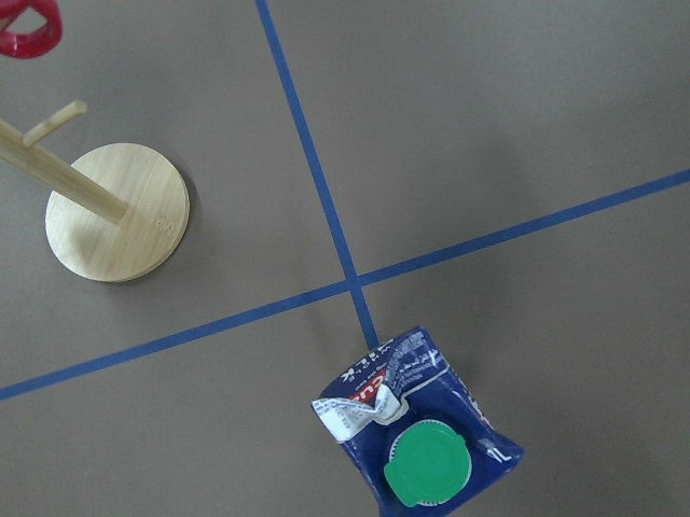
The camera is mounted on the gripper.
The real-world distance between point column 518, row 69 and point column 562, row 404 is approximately 27.8 cm.
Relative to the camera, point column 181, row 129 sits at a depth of 40.6 cm.
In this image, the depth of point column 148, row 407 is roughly 35.9 cm.
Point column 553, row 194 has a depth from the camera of 40.5 cm.
